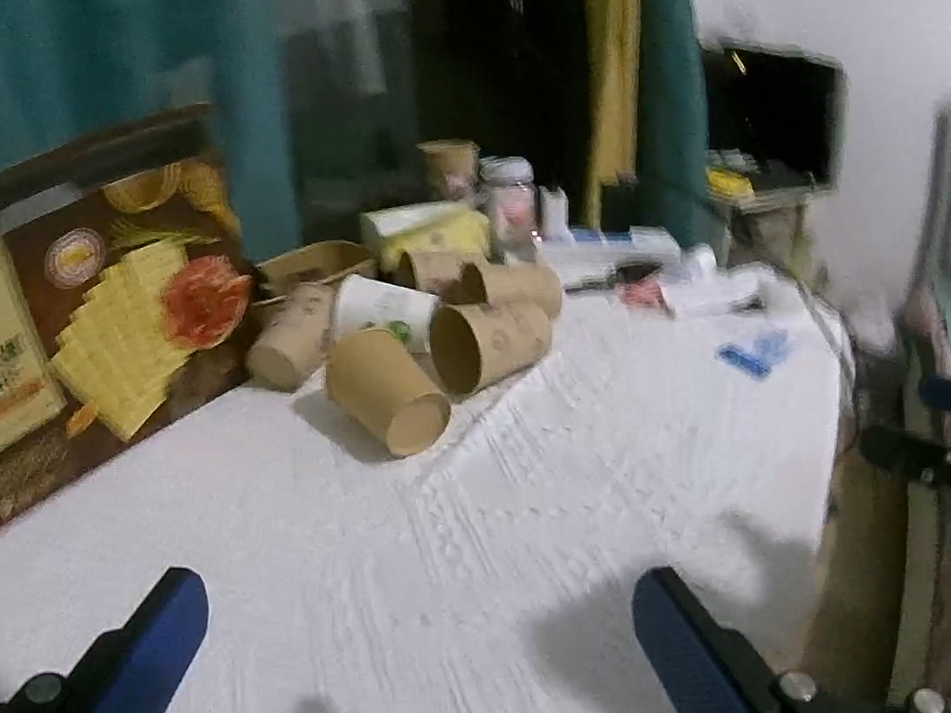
true length of the brown paper cup located at (378, 382) (inches): 4
the brown paper cup located at (378, 382) grasp width (inches): 2
the brown paper cup located at (378, 382) depth (inches): 14
viewer distance to the white paper cup located at (368, 303) (inches): 18
